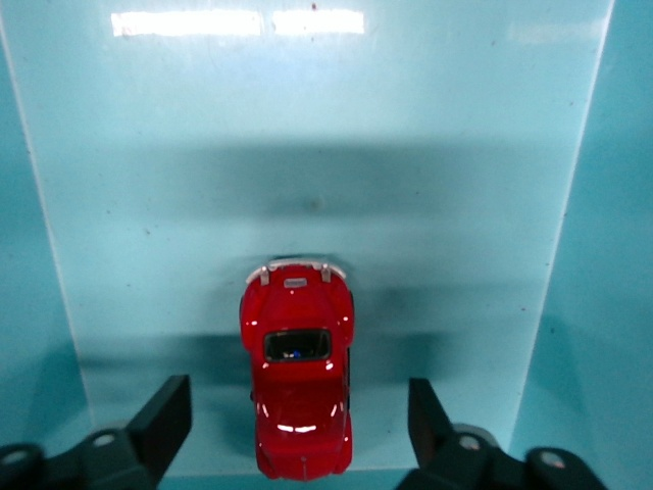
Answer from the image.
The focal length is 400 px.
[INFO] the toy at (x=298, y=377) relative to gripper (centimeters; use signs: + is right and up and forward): (+0, +2, -2)
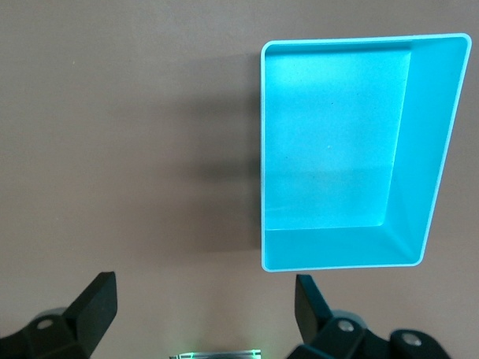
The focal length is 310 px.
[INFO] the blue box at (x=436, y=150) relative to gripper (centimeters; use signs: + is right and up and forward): (+29, +6, +24)
